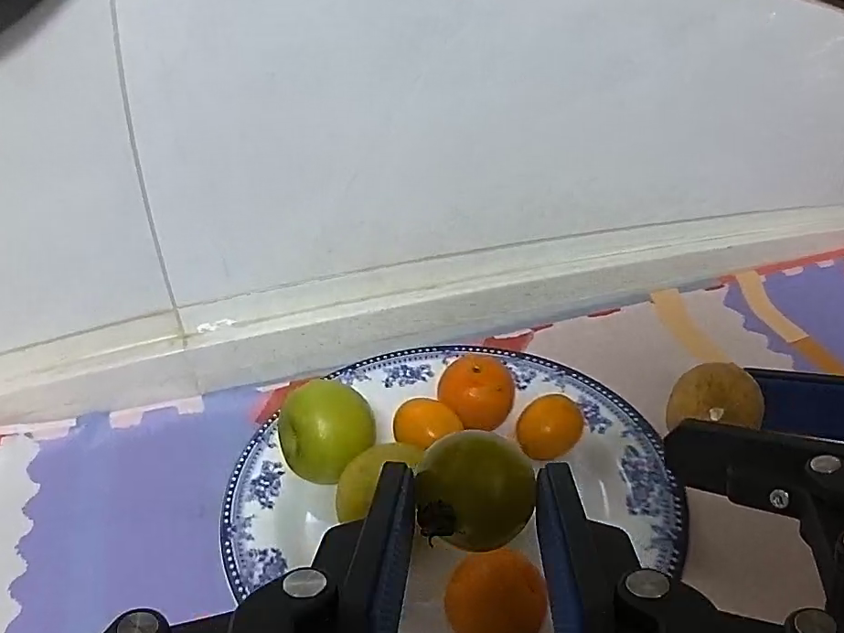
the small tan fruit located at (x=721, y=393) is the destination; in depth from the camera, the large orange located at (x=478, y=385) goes closer
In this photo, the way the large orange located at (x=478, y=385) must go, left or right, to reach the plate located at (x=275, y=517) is left.
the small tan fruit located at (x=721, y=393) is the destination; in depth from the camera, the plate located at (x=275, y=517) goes closer
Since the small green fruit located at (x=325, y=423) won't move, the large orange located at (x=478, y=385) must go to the left in the image to meet it.
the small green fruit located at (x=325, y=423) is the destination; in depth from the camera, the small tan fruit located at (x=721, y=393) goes farther
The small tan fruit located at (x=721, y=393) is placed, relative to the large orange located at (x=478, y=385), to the right in this shot.
